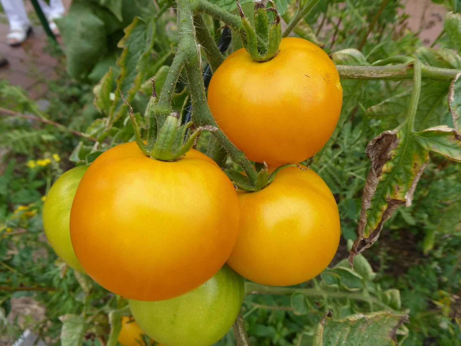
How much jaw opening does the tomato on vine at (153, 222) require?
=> ~63 mm
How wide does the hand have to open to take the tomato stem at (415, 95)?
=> ~4 mm
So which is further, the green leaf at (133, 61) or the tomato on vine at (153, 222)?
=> The green leaf
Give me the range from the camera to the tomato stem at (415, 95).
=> ~187 mm
